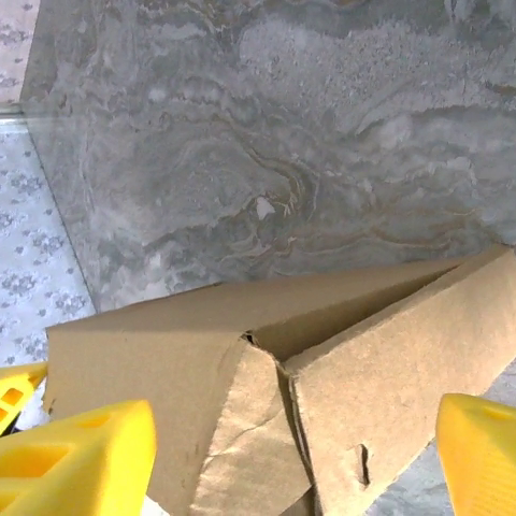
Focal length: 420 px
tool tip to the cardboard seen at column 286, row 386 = 0.6 inches
